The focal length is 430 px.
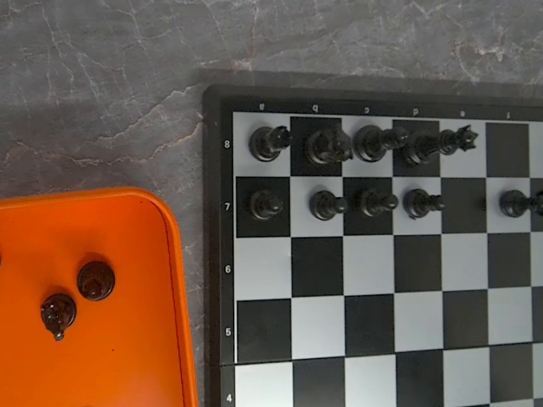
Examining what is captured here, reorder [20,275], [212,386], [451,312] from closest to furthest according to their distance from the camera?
[20,275] → [212,386] → [451,312]

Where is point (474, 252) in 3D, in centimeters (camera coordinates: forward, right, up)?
(28.9, 11.8, -2.8)

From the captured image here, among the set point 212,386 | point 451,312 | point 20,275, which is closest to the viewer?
point 20,275

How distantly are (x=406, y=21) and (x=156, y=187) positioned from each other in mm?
187

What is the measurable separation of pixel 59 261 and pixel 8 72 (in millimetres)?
98

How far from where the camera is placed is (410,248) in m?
0.274

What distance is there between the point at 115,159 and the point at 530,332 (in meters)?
0.271

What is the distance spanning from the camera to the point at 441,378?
27.9 cm

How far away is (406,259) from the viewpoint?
0.273m

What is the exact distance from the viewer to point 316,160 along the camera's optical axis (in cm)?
24.8

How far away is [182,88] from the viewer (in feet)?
0.799

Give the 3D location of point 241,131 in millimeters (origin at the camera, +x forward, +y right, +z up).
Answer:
(239, -18, 37)

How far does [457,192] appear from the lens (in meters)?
0.285

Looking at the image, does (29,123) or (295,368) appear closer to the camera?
(29,123)

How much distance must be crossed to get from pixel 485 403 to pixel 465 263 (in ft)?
0.263

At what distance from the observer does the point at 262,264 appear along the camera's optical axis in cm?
24.2

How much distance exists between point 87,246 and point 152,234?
3.5 cm

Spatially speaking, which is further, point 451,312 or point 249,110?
point 451,312

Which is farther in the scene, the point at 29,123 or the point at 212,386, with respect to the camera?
the point at 212,386

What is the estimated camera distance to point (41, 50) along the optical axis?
0.217m

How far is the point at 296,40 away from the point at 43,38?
0.477ft

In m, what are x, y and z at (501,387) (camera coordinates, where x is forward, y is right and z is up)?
(0.294, 0.135, -0.105)

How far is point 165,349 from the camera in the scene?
0.769 ft
